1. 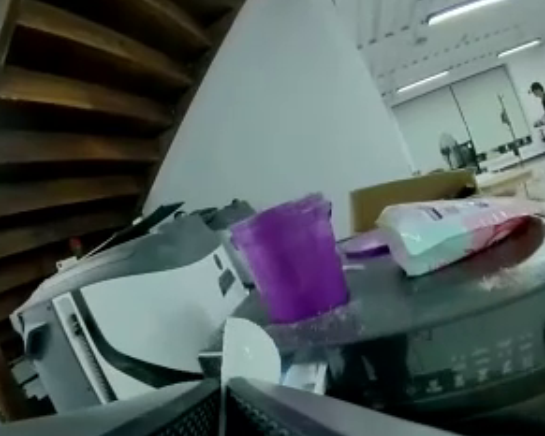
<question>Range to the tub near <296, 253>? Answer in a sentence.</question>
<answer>Relative to the camera, the tub near <296, 253> sits at a depth of 39.4 cm.</answer>
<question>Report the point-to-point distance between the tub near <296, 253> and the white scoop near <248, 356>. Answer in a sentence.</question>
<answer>The distance from the tub near <296, 253> to the white scoop near <248, 356> is 28.3 cm.</answer>
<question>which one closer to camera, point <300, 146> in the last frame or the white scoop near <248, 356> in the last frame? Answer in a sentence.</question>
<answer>Of the white scoop near <248, 356> in the last frame and point <300, 146> in the last frame, the one nearer the lens is the white scoop near <248, 356> in the last frame.</answer>
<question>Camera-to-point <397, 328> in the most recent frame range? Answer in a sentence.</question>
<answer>Point <397, 328> in the most recent frame lies at roughly 28.6 cm from the camera.</answer>
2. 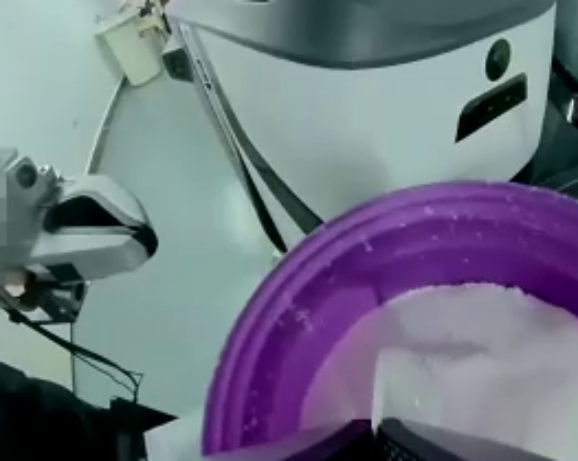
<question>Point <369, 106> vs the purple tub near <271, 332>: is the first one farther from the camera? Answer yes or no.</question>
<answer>Yes.</answer>
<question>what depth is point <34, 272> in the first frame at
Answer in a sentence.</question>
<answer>Along the camera's viewing axis, point <34, 272> in the first frame is 138.0 cm out.</answer>
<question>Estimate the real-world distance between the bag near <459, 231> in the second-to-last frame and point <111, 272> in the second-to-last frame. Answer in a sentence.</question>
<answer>The bag near <459, 231> in the second-to-last frame and point <111, 272> in the second-to-last frame sit about 69.1 cm from each other.</answer>
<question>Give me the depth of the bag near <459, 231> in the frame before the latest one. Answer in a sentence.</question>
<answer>Relative to the camera, the bag near <459, 231> in the frame before the latest one sits at a depth of 36.9 cm.</answer>
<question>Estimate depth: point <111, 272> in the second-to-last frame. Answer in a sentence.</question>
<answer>Point <111, 272> in the second-to-last frame appears at a camera distance of 59.5 cm.</answer>
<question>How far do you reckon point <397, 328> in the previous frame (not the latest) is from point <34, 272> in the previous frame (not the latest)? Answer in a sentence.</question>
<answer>Measured in 3D, the distance from point <397, 328> in the previous frame (not the latest) to point <34, 272> in the previous frame (not the latest) is 196.3 cm.</answer>
